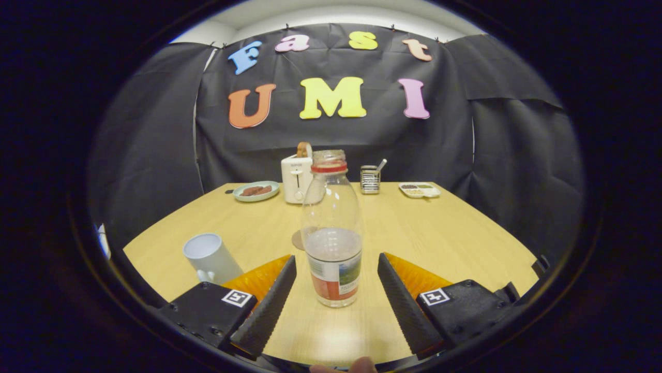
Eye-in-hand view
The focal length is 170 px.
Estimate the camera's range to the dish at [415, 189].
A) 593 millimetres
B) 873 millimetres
A
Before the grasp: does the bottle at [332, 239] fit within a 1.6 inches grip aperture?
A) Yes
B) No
B
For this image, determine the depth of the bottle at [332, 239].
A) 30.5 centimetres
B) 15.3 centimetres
B
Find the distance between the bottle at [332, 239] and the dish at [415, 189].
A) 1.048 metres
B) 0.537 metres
B
